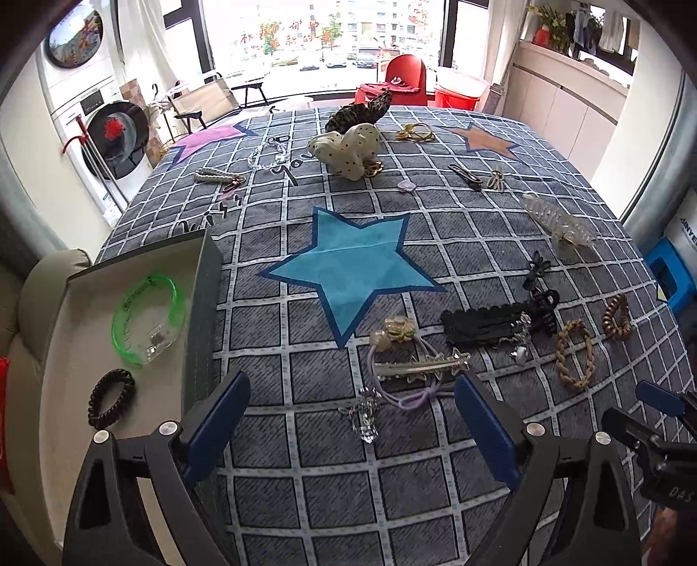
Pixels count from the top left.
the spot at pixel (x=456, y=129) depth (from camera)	14.1 in
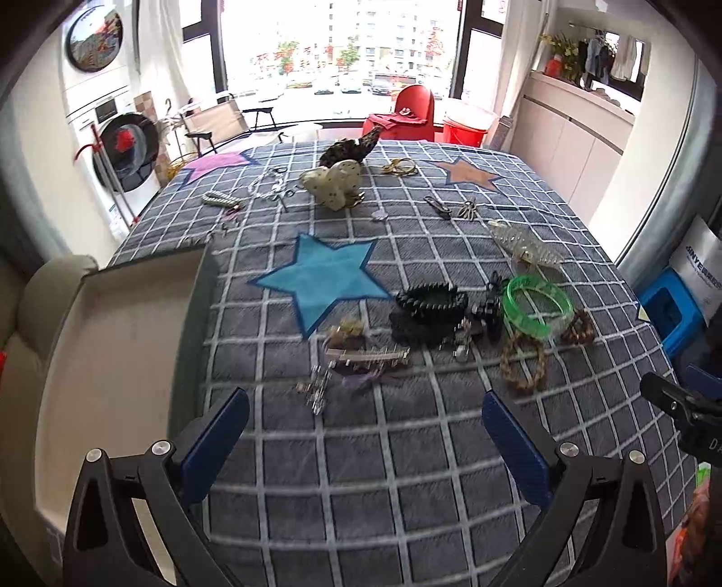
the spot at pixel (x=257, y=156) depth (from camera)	17.8 in
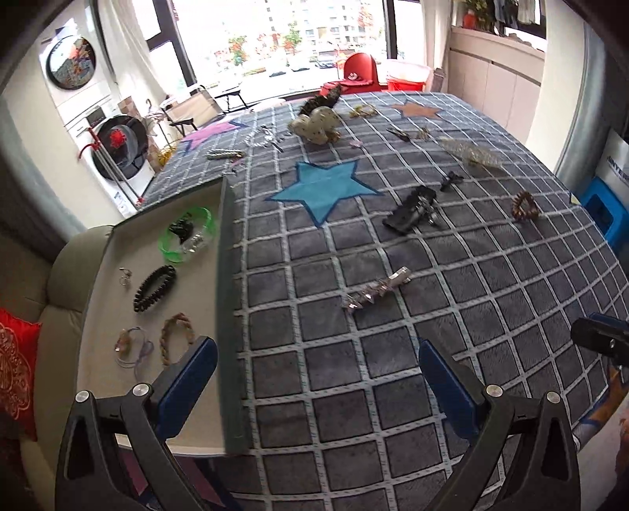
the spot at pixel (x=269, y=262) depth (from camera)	8.9 in
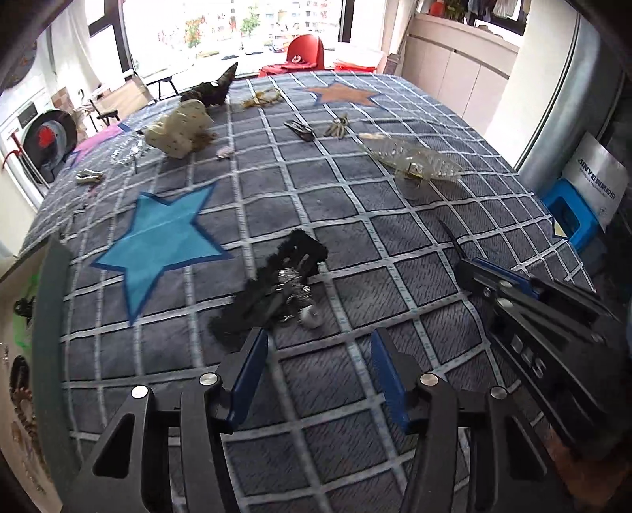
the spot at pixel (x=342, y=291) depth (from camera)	5.6 in
